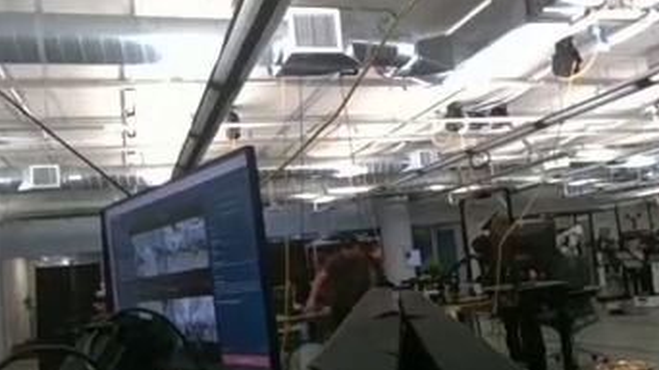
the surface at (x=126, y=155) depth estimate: 525.7 cm
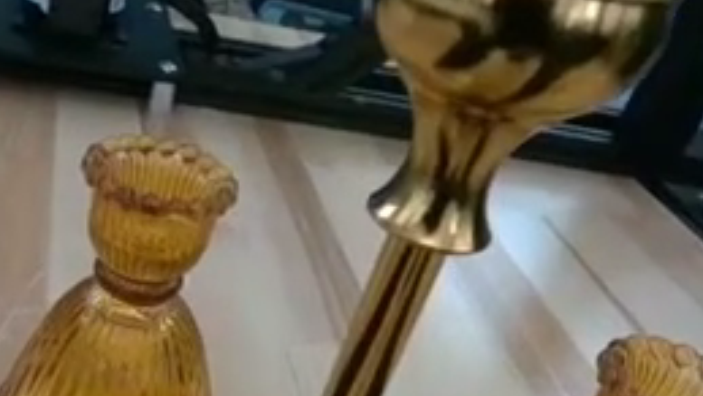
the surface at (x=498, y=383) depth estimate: 33.7 cm
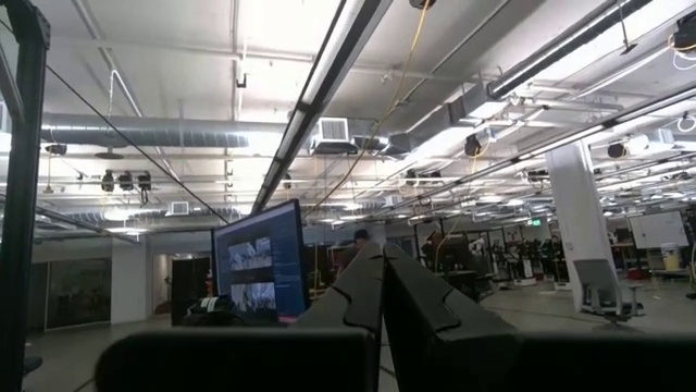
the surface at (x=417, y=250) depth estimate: 537.0 cm
